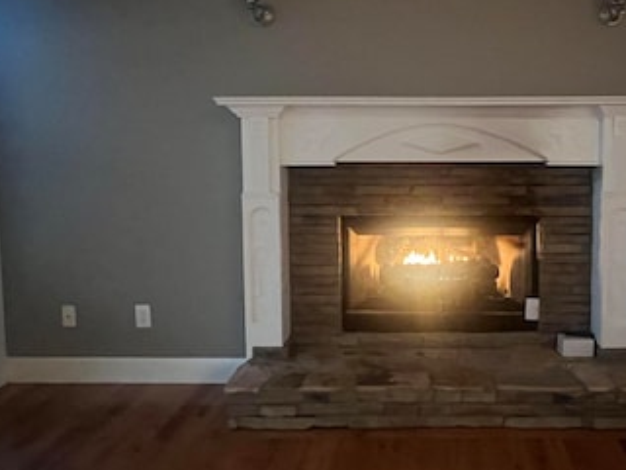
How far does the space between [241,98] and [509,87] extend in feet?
4.35

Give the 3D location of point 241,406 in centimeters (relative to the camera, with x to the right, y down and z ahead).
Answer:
(-29, 74, 275)

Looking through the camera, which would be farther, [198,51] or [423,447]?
[198,51]

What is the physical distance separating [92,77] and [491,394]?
250 centimetres

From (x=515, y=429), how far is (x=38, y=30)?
119 inches

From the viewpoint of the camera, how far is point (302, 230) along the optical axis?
3130 mm

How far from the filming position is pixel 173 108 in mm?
3061

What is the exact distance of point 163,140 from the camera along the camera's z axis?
10.2 feet

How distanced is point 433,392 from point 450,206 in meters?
0.94

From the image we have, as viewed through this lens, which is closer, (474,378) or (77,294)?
(474,378)

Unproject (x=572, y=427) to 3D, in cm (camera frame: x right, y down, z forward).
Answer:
(116, 86, 248)

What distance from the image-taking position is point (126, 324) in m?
3.31

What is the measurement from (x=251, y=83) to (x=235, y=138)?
0.29 metres

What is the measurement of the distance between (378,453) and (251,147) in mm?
1520

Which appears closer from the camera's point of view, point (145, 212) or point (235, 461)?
point (235, 461)

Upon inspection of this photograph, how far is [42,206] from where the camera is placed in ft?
10.8

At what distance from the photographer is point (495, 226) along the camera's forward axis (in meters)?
2.94

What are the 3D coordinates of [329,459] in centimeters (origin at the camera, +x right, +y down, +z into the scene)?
(9, 90, 247)

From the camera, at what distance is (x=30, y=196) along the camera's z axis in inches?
129

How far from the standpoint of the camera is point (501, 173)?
286cm

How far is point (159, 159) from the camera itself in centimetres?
313
